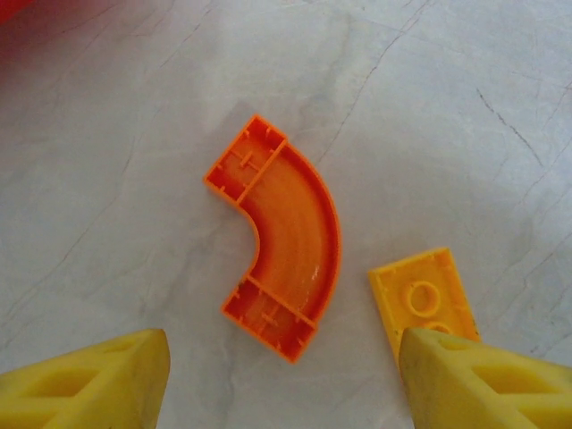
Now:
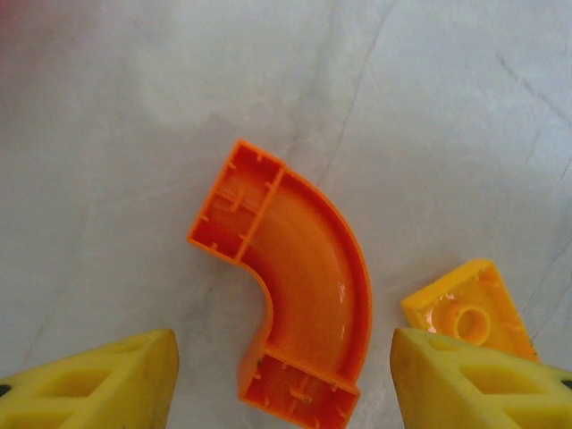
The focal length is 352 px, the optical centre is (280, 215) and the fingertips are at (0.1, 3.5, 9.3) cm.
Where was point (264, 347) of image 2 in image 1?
[247, 274]
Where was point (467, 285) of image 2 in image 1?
[424, 264]
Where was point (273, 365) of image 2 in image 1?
[252, 291]
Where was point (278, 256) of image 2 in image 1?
[270, 208]
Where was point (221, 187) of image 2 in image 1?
[235, 147]
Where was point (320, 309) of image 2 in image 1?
[297, 258]
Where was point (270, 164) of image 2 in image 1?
[276, 135]
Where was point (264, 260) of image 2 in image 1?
[258, 209]
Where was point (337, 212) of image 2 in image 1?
[323, 185]
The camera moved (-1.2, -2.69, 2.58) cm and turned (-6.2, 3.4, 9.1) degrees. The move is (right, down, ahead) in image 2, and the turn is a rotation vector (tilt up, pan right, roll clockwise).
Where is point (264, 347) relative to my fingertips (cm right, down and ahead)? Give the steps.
In image 1: (247, 274)
Lens distortion: small
Without the rotation = (247, 274) rotated by (6.2, -3.4, -9.1) degrees = (233, 242)
Parallax in y = 242 - 347 = -105 px
Pixels from centre = 242 - 215 = 27 px
Depth = (focal length * move down - pixels from centre * move ahead) / parallax = (352 * (-2.69) - 27 * 2.58) / (-105) = (-946.88 - 69.66) / (-105) = -1016.54 / (-105) = 9.7 cm
Right of the camera = (x - centre x) * depth / focal length = (264 - 280) * 9.7 / 352 = -0.4 cm
Down from the camera = (y - centre y) * depth / focal length = (347 - 215) * 9.7 / 352 = 3.6 cm
From the fingertips = (right, down, depth) - fingertips = (-0.4, 3.6, 9.7) - (0.1, 3.5, 9.3) = (-0.5, 0.1, 0.4) cm
Between the fingers? yes
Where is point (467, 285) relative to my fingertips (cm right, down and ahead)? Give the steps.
In image 1: (424, 264)
Lens distortion: small
Without the rotation = (424, 264) rotated by (6.2, -3.4, -9.1) degrees = (402, 204)
Parallax in y = 204 - 285 = -81 px
Pixels from centre = 204 - 215 = -11 px
Depth = (focal length * move down - pixels from centre * move ahead) / parallax = (352 * (-2.69) - (-11) * 2.58) / (-81) = (-946.88 - (-28.38)) / (-81) = -918.5 / (-81) = 11.3 cm
Right of the camera = (x - centre x) * depth / focal length = (467 - 280) * 11.3 / 352 = 6.0 cm
Down from the camera = (y - centre y) * depth / focal length = (285 - 215) * 11.3 / 352 = 2.2 cm
From the fingertips = (right, down, depth) - fingertips = (6.0, 2.2, 11.3) - (0.1, 3.5, 9.3) = (5.9, -1.3, 2.0) cm
Between the fingers? no
